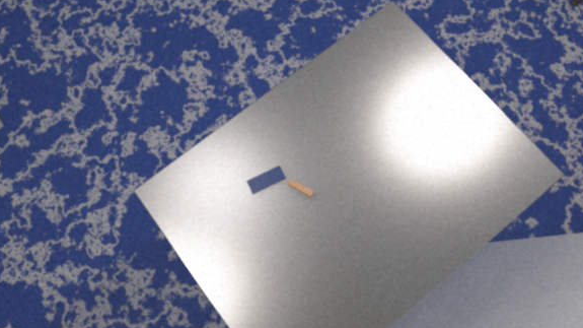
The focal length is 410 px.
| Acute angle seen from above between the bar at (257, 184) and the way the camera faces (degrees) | 67 |
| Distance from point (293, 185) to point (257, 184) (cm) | 7.5 |
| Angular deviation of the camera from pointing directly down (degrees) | 13 |
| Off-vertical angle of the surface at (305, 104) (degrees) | 90 |
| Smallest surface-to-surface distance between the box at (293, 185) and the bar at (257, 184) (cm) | 1.1 |
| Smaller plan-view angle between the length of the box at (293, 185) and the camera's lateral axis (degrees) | 29 |
